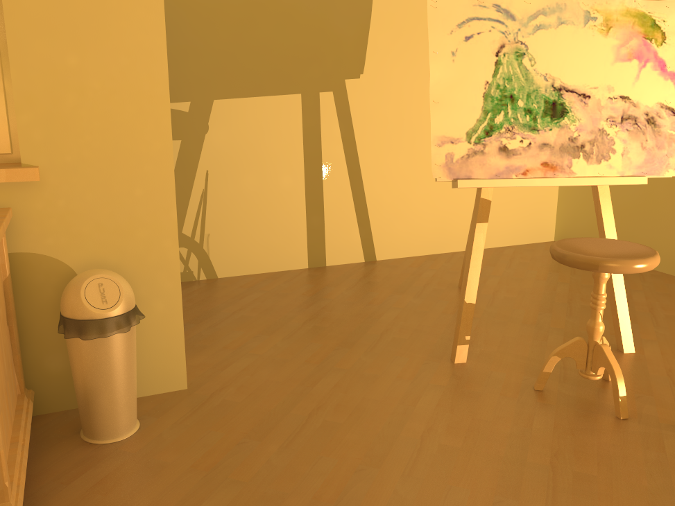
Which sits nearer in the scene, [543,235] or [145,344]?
[145,344]

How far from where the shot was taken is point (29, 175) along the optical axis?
1.87 metres

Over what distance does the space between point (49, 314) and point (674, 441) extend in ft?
6.72

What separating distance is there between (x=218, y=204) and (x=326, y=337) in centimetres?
124

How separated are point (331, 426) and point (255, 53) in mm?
2287

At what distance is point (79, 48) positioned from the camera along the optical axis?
1.89 metres

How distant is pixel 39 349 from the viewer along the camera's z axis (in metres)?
2.04

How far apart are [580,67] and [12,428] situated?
7.81 feet

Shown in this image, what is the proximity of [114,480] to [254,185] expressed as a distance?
2189 mm

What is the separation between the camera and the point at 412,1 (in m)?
3.79

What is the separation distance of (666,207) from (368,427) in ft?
8.94

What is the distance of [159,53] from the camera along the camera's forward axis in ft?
6.51

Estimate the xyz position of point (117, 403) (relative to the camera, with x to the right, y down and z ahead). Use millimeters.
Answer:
(-680, 467, 1905)

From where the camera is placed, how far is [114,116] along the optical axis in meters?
1.97

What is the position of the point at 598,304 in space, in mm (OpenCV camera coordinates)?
(907, 180, 2141)

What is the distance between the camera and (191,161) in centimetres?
348

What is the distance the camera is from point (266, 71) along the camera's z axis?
11.6 ft

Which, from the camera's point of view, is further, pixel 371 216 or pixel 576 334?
pixel 371 216

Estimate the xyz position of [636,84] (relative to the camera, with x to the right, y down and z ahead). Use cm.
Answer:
(122, -68, 250)

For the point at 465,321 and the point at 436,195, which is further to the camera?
the point at 436,195

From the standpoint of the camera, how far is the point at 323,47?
3631mm

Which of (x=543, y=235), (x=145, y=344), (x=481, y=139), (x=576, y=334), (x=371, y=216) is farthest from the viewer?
(x=543, y=235)

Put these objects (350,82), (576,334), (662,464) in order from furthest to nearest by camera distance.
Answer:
(350,82)
(576,334)
(662,464)
